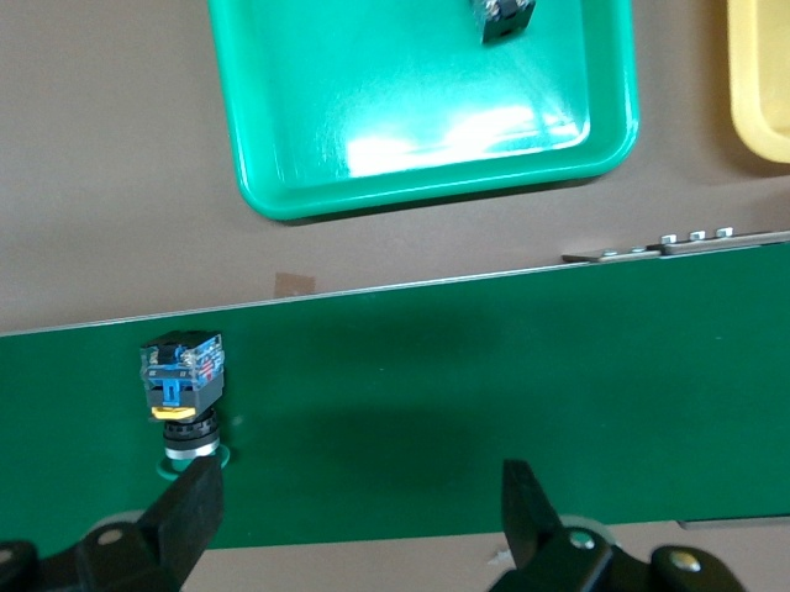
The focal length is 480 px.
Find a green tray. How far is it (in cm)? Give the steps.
Pixel: (363, 104)
Opposite edges: (227, 109), (637, 109)
Span in the image = 637 - 227 = 410 px
Physical span: about 25.3 cm
Distance from the camera = focal length * physical span / span in the image = 480 * 25.3 / 410 = 29.6 cm
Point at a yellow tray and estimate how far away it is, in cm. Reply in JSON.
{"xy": [758, 21], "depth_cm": 28.7}
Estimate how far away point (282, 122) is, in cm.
32.5
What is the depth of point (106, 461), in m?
0.295
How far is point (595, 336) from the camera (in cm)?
25.7
